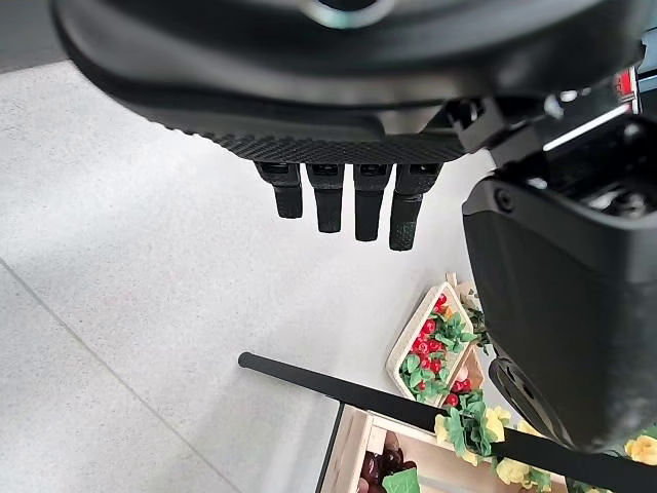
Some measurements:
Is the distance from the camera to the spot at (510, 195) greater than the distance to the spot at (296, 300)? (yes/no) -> No
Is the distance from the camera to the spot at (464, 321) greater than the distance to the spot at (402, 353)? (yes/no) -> Yes
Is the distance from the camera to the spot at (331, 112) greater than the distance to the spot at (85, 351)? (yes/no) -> No
